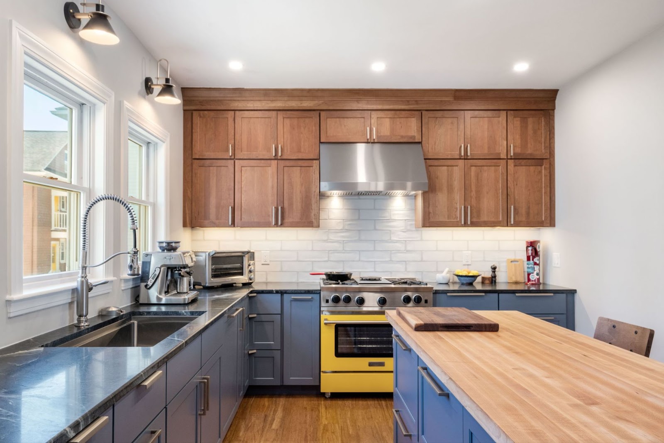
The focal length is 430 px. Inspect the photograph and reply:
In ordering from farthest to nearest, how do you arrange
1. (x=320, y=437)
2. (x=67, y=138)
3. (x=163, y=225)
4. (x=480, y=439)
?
(x=163, y=225) → (x=320, y=437) → (x=67, y=138) → (x=480, y=439)

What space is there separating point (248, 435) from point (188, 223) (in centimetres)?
188

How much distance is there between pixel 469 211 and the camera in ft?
12.9

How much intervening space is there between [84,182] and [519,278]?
372cm

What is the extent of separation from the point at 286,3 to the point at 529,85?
246 centimetres

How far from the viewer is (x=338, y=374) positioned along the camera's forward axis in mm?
3518

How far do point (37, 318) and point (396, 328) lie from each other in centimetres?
161

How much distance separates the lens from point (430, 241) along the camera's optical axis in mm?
4230

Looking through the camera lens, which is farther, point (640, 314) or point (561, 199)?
point (561, 199)

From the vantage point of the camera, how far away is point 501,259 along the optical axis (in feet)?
13.9

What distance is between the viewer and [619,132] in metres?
3.10

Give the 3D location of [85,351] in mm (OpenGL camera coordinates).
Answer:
(-909, -480, -1575)

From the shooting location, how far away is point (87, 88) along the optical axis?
2229 millimetres

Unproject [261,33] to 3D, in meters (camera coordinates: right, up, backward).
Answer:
(-0.47, 1.25, -2.83)

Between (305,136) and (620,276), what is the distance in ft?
8.98

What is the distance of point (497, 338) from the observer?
5.57 ft

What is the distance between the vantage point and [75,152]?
7.71ft

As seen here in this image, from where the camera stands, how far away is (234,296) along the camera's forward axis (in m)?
3.12

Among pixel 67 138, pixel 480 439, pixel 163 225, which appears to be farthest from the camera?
pixel 163 225

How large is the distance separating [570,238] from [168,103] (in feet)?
11.2

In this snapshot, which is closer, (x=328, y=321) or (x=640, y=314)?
(x=640, y=314)

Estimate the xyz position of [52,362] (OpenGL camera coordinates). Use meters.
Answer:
(-0.94, -0.48, -1.44)

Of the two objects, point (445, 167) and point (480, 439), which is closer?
point (480, 439)
